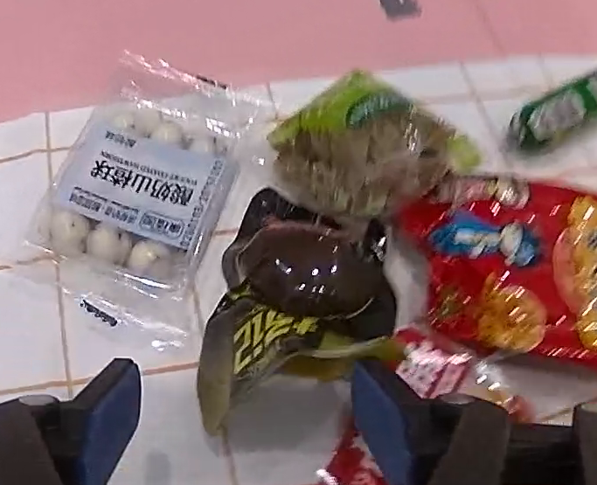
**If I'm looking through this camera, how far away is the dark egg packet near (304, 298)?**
About 198 millimetres.

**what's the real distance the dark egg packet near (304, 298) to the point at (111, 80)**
approx 146 millimetres

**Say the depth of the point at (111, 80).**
It's about 276 millimetres away.

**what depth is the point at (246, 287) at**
Roughly 207 millimetres from the viewpoint.

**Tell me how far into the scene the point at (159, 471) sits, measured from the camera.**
Roughly 201 millimetres.

